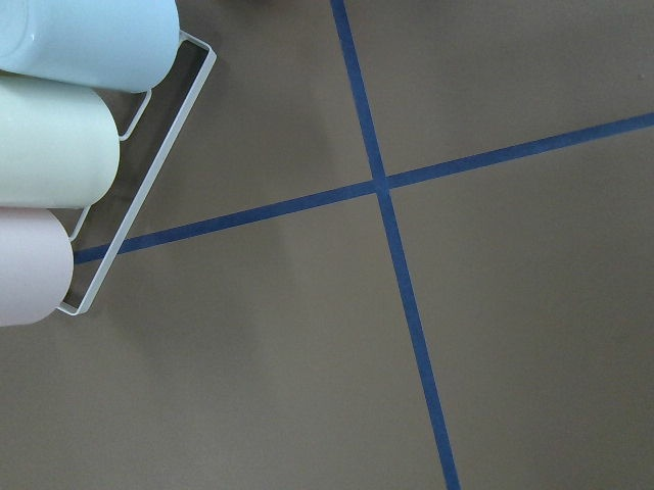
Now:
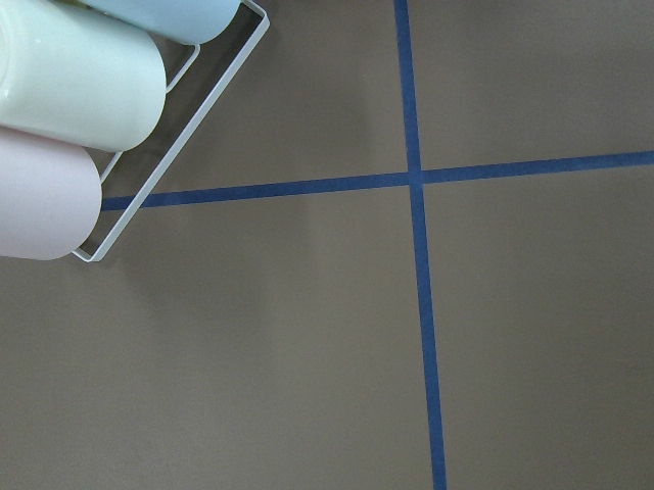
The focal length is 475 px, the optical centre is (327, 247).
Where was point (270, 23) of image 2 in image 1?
[216, 56]
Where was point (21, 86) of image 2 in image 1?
out of view
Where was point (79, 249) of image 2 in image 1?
[63, 304]
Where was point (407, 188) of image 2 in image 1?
[374, 196]
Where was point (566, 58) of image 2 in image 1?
[509, 46]
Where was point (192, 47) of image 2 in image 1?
[143, 94]
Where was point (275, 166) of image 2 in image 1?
[243, 194]
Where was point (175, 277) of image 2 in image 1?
[162, 316]
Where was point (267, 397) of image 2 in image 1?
[269, 421]
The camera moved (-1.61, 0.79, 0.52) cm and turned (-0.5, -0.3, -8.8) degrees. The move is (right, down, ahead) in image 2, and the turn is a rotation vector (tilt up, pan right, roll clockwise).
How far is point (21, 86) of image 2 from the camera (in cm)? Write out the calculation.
Match in image 1: out of view, so can't triangulate
Estimated depth ≈ 20.9 cm
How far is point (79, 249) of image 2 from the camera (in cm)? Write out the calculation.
Match in image 1: (63, 304)
Lens distortion: small
Corrected for the turn = (63, 304) rotated by (0.5, 0.3, 8.8) degrees = (61, 259)
Parallax in x = 61 - 79 = -18 px
Pixels from centre = 61 - 327 = -266 px
Depth = (focal length · move right - pixels from centre · move ahead) / parallax = (475 · (-1.61) - (-266) · 0.52) / (-18) = (-764.75 - (-138.32)) / (-18) = -626.43 / (-18) = 34.8 cm
